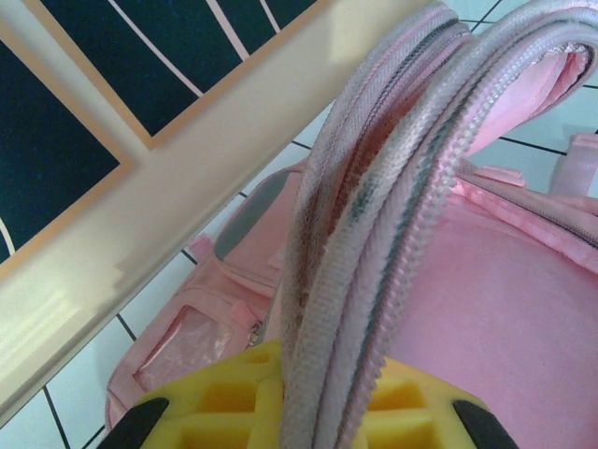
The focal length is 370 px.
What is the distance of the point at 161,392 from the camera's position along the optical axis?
67 millimetres

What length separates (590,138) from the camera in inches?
12.60

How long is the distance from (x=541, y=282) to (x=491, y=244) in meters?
0.038

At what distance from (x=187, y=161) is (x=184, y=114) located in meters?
0.053

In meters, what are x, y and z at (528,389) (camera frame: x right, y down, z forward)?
(0.132, 0.093, 0.208)

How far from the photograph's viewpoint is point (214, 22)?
0.390 metres

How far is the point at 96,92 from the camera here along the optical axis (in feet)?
1.130

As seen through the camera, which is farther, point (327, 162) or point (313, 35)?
point (313, 35)

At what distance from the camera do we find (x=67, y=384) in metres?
0.381

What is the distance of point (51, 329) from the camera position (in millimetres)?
403

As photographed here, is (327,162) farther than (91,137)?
No

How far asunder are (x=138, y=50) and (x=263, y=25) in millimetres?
152

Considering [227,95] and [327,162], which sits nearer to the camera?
[327,162]

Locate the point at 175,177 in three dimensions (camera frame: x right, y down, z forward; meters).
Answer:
(-0.142, -0.057, 0.431)

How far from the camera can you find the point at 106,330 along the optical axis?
1.333ft

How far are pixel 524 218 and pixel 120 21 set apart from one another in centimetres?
37.3

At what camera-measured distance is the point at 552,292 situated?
0.755ft
